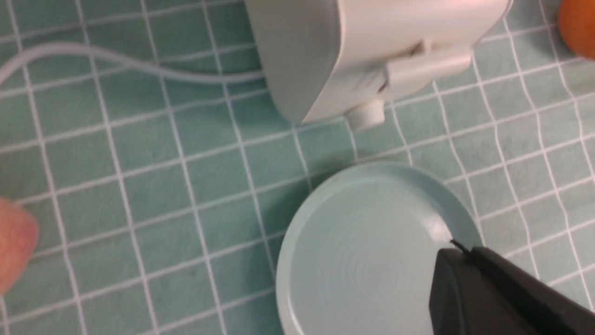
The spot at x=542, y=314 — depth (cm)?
I'd say 8.5 cm.
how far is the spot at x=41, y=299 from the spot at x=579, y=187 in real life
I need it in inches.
Roughly 19.7 in in a straight line.
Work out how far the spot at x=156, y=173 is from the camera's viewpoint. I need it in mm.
Looks like 329 mm.
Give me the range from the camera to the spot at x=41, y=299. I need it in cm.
I'd estimate 30.0 cm.
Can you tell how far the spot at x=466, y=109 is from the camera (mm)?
414 mm or so.
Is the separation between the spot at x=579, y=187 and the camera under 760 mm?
yes
